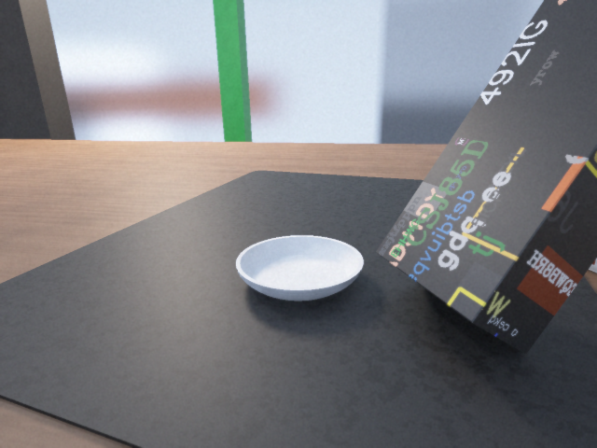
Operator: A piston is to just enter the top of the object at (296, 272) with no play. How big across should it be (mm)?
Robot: Approx. 77 mm.
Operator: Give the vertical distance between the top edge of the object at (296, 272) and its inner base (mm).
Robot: Approx. 11 mm.
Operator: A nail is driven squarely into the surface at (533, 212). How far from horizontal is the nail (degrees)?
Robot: Approx. 36°.
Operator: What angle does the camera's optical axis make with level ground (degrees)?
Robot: Approx. 20°.
